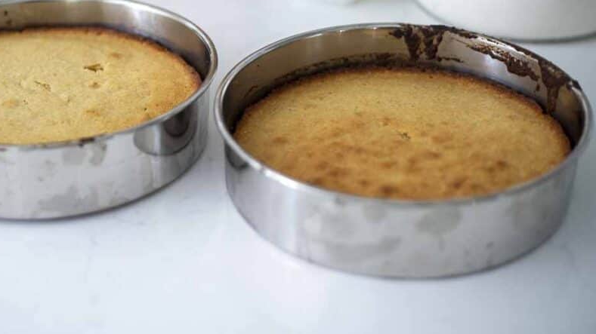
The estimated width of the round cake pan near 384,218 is 19.5 cm.
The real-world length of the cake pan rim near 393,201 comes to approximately 20.7 cm.
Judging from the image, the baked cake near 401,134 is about 20.3 cm long.
